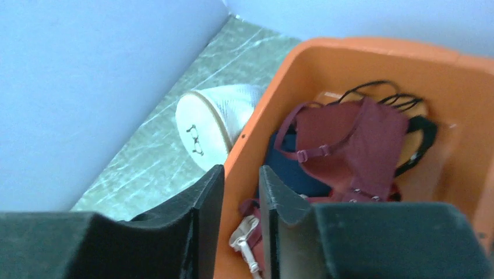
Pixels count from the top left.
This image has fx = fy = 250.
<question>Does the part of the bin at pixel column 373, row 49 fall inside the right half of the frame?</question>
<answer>Yes.</answer>
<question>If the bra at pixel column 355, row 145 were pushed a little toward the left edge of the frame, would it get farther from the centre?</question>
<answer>No.</answer>
